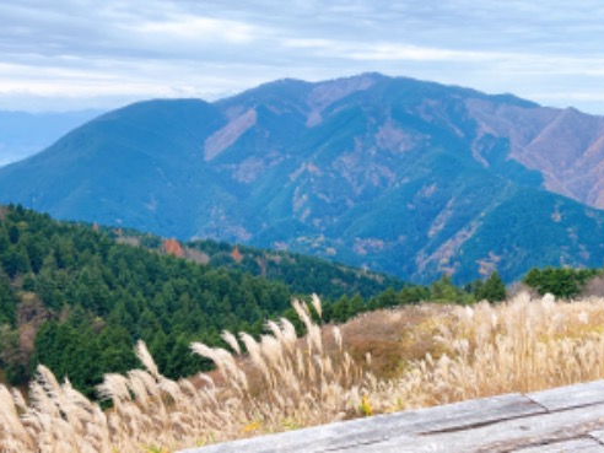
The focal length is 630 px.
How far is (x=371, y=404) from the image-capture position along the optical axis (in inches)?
188

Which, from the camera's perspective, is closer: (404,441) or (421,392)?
(404,441)

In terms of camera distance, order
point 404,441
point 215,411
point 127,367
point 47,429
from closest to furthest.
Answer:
point 404,441 < point 47,429 < point 215,411 < point 127,367

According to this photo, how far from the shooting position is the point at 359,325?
16233mm

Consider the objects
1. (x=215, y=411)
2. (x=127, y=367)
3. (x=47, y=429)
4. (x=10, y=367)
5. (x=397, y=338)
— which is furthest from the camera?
(x=10, y=367)

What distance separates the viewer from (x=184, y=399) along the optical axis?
553cm

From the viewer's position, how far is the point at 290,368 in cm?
587

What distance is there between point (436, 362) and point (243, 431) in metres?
2.66

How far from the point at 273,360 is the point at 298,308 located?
0.92 m

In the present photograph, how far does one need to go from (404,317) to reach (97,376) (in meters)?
56.2

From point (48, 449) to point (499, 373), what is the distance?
11.2 feet

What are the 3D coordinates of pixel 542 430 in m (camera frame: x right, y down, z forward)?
(1.21, 1.03, 3.12)

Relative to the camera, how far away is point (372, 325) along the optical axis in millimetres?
15309

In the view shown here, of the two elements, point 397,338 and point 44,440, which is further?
point 397,338

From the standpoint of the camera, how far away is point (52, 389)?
5411 mm

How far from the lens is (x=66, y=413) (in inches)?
197

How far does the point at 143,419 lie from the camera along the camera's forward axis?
5608 mm

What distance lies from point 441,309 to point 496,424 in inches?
547

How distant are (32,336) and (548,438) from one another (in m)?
86.3

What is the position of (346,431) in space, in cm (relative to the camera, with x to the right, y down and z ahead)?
(23, 105, 322)

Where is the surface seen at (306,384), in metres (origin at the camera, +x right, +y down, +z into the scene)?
(0.05, 1.55, 6.21)

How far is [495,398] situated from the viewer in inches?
141

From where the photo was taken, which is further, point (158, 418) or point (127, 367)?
point (127, 367)
